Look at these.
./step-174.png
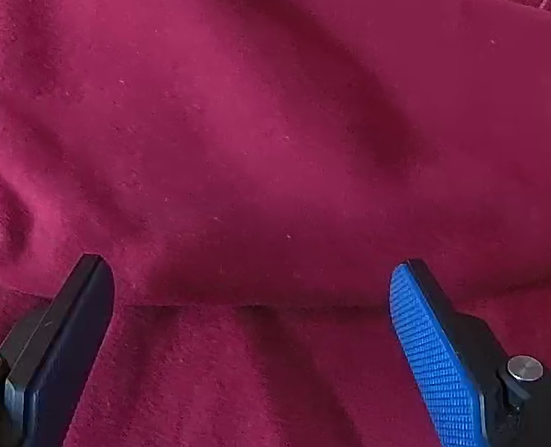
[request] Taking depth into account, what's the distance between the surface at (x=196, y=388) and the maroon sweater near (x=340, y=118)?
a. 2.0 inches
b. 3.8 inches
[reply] b
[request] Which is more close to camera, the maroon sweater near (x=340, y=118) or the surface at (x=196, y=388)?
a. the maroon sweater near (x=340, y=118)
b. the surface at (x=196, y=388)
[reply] b
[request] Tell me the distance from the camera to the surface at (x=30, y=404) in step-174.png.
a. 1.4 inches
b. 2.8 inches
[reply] b
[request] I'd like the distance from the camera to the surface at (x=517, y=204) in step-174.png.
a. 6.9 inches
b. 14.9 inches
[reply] a
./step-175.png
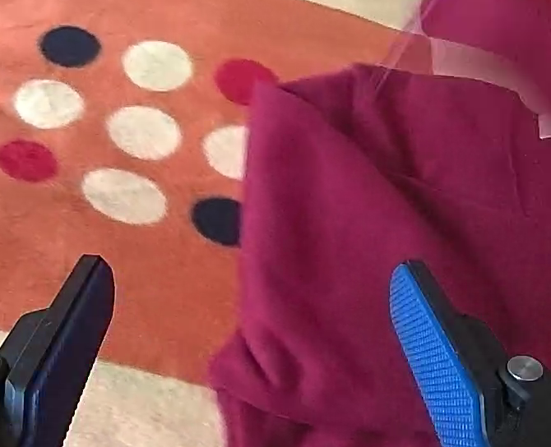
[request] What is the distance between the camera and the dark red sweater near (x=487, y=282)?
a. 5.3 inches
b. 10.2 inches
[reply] b
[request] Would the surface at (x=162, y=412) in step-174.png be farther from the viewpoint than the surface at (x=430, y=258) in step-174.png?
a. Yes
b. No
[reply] b
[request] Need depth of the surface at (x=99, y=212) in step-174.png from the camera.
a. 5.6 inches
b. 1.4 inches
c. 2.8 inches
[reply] a
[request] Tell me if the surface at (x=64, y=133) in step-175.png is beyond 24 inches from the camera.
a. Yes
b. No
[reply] b
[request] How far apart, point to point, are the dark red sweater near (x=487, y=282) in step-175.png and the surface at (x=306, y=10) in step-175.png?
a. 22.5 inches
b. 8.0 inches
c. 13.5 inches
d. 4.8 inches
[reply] b
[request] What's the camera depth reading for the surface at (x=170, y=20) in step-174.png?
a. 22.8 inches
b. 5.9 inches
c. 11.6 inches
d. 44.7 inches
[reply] b
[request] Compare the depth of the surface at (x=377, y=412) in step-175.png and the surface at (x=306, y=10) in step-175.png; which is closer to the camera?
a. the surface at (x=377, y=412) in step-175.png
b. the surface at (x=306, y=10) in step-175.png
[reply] a
